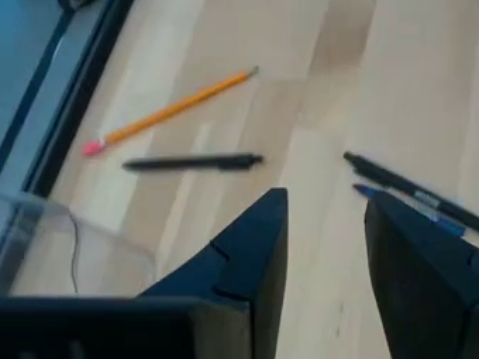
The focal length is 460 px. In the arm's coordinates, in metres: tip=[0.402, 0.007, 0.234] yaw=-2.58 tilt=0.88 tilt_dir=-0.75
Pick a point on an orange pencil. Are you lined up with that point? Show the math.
Orange pencil: at (93, 148)
Going straight down, the gripper lands at: (408, 320)
Offset right in the picture ≈ -0.290 m
Offset up in the picture ≈ 0.170 m
Picture right, in the arm's axes = (cos(yaw), sin(yaw)) = (cos(-2.58), sin(-2.58)) = (-0.846, -0.533)
Picture up, in the arm's axes = (-sin(yaw), cos(yaw)) = (0.533, -0.846)
Move = offset right × picture right + offset up × picture up = -0.290 × (-0.846, -0.533) + 0.170 × (0.533, -0.846) = (0.336, 0.011) m
Goal = tip + move = (0.402, 0.007) + (0.336, 0.011) = (0.738, 0.018) m
Distance to move = √(0.336² + 0.011²) = 0.336 m
Lined up (within 0.02 m)? 0.336 ≥ 0.02, so no
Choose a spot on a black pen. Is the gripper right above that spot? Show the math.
Black pen: at (365, 166)
Going straight down, the gripper lands at: (408, 320)
Offset right in the picture ≈ -0.019 m
Offset up in the picture ≈ 0.111 m
Picture right, in the arm's axes = (cos(yaw), sin(yaw)) = (cos(-2.58), sin(-2.58)) = (-0.846, -0.533)
Picture up, in the arm's axes = (-sin(yaw), cos(yaw)) = (0.533, -0.846)
Move = offset right × picture right + offset up × picture up = -0.019 × (-0.846, -0.533) + 0.111 × (0.533, -0.846) = (0.075, -0.084) m
Goal = tip + move = (0.402, 0.007) + (0.075, -0.084) = (0.477, -0.077) m
Distance to move = √(0.075² + (-0.084)²) = 0.113 m
Lined up (within 0.02 m)? 0.113 ≥ 0.02, so no
